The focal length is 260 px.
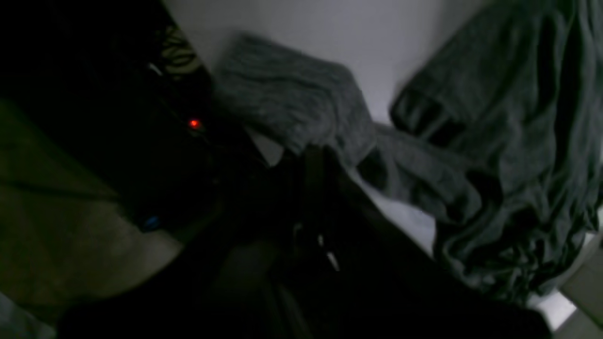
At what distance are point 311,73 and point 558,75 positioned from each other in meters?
0.235

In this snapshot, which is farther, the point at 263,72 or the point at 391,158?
the point at 391,158

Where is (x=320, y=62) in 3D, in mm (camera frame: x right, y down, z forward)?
(8, -59, 138)

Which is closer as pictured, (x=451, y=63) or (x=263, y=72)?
(x=263, y=72)

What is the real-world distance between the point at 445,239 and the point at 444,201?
57 millimetres

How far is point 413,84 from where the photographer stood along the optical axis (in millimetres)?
172

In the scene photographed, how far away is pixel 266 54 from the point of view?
0.128 metres

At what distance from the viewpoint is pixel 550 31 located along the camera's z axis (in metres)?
0.193

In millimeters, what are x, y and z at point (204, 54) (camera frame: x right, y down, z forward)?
(-49, -56, 121)

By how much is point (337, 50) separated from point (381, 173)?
95 millimetres

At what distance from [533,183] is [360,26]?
258 mm

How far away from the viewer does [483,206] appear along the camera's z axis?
23.5cm

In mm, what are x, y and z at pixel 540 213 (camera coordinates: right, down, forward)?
(256, 45, 276)

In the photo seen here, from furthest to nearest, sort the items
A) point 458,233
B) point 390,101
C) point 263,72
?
point 458,233 → point 390,101 → point 263,72

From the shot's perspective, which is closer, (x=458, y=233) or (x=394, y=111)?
(x=394, y=111)

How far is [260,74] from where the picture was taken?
0.128 m

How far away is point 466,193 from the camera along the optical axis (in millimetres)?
221

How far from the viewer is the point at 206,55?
122mm

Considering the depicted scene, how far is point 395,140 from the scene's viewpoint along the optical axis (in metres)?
0.188

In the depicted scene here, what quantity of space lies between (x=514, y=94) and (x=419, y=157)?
9.6cm

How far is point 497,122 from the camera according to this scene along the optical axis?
20.9 cm

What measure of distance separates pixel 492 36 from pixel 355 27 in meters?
0.111

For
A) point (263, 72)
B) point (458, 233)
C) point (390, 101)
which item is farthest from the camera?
point (458, 233)
